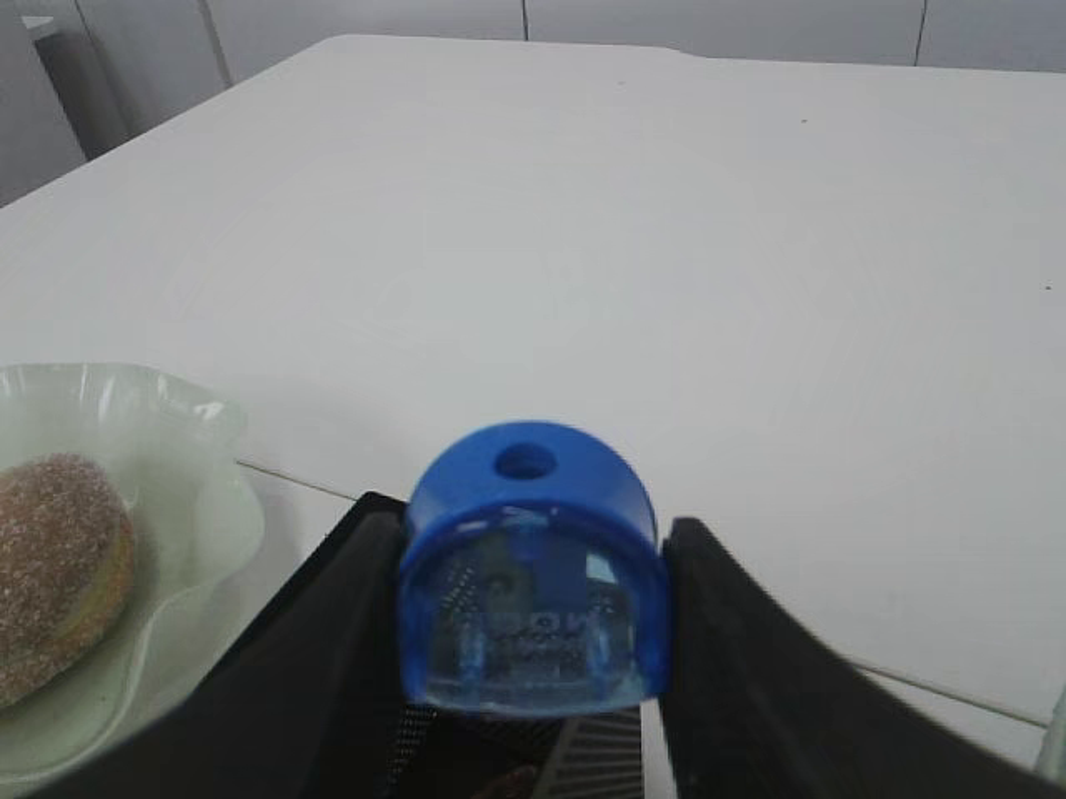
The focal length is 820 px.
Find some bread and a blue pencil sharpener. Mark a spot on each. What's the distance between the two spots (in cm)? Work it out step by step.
Bread: at (59, 568), depth ≈ 28.0 cm
Blue pencil sharpener: at (533, 568), depth ≈ 10.0 cm
Gap in the image plane ≈ 16.8 cm
Depth gap = 28.0 - 10.0 = 18.0 cm
Total distance = √(gap in the image plane² + depth gap²) = √(16.8² + 18.0²) = 24.6 cm
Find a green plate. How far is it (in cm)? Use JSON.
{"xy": [185, 433], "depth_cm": 34.3}
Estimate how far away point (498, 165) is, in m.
0.63
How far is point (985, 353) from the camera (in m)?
0.39
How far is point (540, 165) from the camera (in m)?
0.62
